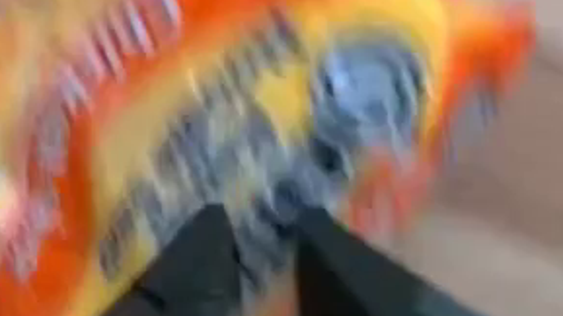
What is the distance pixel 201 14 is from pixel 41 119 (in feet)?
0.132

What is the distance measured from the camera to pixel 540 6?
0.151 meters

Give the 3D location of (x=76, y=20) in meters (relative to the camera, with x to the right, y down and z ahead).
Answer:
(-0.042, -0.028, 0.125)

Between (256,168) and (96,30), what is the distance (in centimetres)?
4.3

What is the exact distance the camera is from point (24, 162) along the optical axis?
0.127 metres

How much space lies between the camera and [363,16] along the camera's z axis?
0.375 ft

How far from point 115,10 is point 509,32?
77 mm

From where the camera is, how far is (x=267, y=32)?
0.115 m

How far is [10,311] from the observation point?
130 millimetres

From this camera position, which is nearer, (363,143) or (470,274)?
(363,143)

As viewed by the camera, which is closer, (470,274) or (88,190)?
(88,190)

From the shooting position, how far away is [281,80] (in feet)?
0.376

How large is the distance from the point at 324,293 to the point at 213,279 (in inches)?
0.65

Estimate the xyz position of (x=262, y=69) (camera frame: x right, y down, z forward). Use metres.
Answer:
(-0.004, -0.016, 0.115)

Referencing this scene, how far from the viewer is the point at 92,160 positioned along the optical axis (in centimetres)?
12.1

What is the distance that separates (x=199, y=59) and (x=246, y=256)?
0.037 metres

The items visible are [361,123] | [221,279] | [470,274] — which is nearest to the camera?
[221,279]

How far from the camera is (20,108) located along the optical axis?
5.03 inches

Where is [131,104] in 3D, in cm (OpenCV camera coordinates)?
(-2.9, -1.0, 11.9)

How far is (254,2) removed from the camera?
11.6 cm

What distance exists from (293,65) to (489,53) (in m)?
0.038

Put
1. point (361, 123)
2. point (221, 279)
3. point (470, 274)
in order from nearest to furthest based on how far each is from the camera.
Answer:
point (221, 279), point (361, 123), point (470, 274)

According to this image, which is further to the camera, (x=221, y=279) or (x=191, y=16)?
(x=191, y=16)
